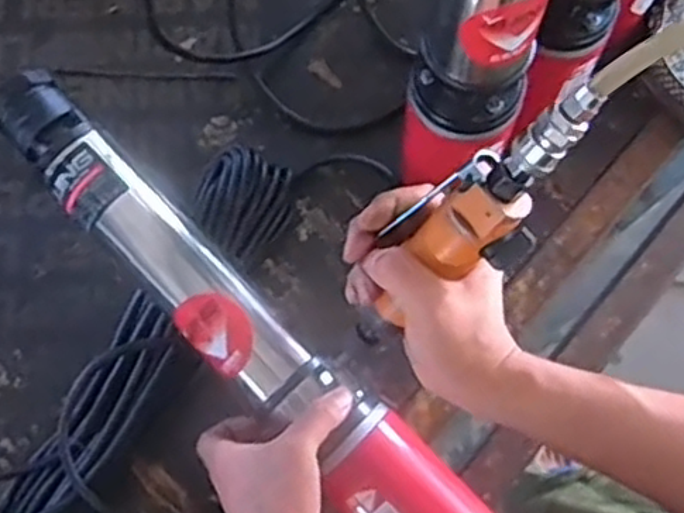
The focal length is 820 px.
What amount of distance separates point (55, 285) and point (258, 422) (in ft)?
0.69

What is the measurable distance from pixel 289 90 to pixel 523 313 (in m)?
0.28

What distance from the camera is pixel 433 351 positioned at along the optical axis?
446 millimetres

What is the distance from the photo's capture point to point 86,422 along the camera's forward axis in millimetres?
604

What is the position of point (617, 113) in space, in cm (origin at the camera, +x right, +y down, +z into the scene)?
(24.5, -12.7, 71.0)

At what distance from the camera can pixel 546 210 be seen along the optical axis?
27.32 inches

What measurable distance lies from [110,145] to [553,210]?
0.36 meters

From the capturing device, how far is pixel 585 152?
2.292ft

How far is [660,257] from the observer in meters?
0.67

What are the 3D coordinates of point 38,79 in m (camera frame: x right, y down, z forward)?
(-0.225, -0.133, 0.621)

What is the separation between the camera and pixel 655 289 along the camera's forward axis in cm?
65.6

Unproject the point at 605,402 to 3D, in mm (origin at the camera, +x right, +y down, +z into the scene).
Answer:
(145, 79, 443)

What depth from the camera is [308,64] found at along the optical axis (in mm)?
726

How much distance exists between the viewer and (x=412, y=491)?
561 millimetres

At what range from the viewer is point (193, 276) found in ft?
1.97

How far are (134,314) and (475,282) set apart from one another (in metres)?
0.29
